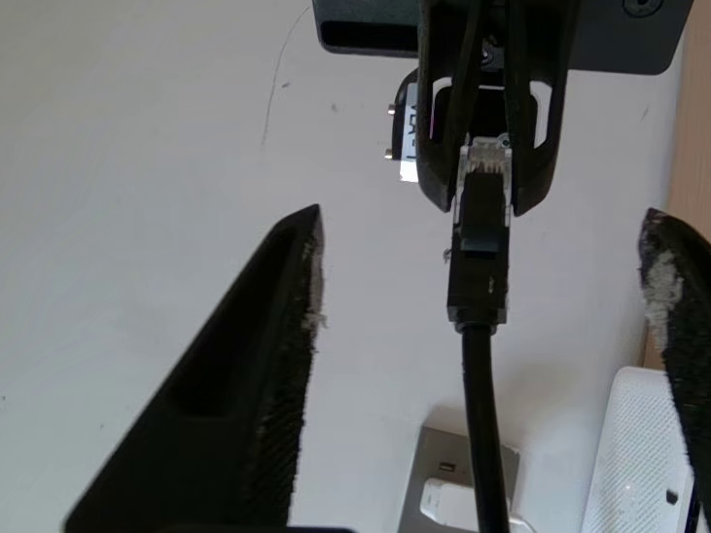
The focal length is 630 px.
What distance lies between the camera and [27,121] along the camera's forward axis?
0.547 m

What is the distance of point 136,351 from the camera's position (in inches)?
20.45

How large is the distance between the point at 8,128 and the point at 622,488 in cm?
57.3

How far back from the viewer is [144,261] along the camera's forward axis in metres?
0.534

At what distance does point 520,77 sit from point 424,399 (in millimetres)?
425

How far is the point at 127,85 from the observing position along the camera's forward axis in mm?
562

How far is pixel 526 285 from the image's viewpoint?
1.855ft

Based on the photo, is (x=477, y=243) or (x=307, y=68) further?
(x=307, y=68)

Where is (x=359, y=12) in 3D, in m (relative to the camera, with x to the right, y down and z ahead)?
(0.001, -0.071, 0.176)

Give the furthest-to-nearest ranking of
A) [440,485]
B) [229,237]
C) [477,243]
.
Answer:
[229,237], [440,485], [477,243]

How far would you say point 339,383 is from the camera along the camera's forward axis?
53.0cm

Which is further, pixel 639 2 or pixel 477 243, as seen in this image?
pixel 639 2

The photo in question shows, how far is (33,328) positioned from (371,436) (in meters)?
0.275

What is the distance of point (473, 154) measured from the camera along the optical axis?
130 millimetres

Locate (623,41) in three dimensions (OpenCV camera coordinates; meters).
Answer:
(0.076, -0.064, 0.169)

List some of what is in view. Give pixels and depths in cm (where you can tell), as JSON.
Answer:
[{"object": "router", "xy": [640, 481], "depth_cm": 46.1}, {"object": "ethernet cable", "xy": [486, 423]}]

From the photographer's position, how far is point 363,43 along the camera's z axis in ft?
0.608

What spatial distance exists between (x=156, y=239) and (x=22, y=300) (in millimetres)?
107
